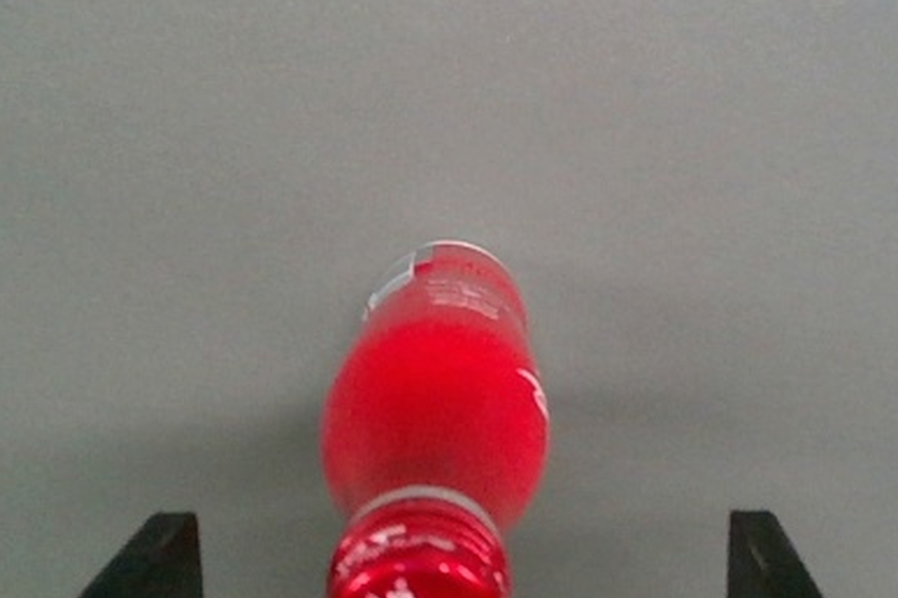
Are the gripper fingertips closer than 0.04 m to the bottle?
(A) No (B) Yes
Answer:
B
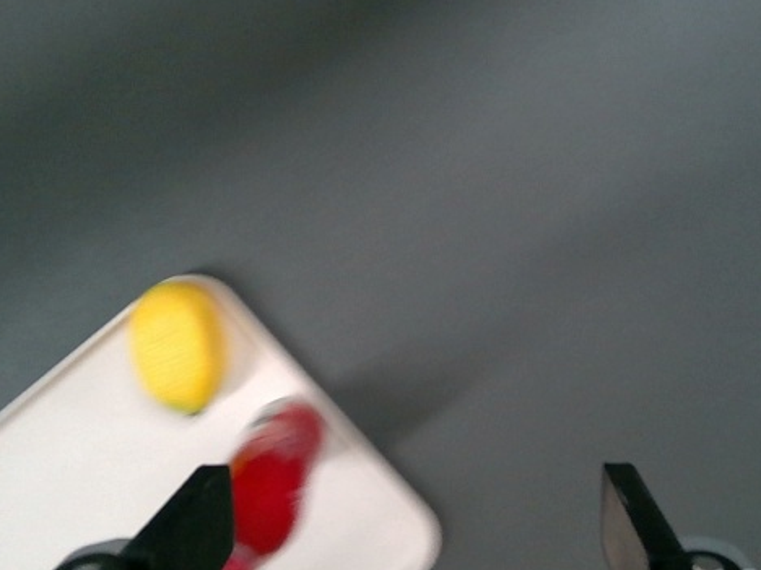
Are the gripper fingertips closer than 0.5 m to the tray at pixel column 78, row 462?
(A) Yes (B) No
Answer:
A
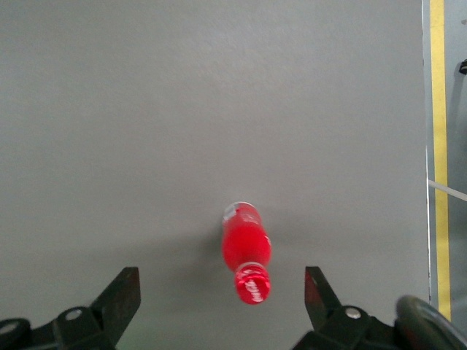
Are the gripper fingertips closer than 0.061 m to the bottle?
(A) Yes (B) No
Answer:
B
